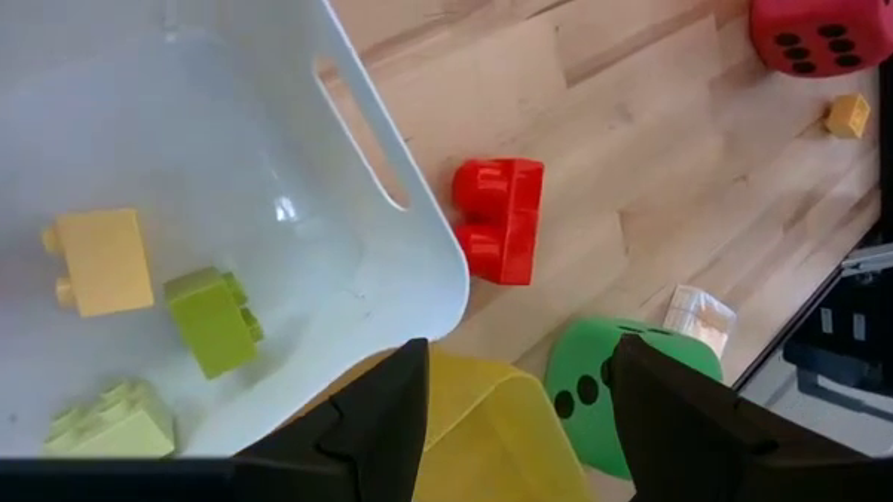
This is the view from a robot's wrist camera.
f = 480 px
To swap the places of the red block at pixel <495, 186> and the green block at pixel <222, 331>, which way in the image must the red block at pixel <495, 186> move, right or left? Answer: Left
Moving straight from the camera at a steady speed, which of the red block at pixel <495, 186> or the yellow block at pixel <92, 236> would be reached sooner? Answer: The yellow block
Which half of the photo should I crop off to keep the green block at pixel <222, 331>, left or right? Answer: Right
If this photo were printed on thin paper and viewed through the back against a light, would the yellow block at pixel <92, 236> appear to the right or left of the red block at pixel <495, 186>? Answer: Right
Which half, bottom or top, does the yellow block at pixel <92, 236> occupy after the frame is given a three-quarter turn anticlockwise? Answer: Top
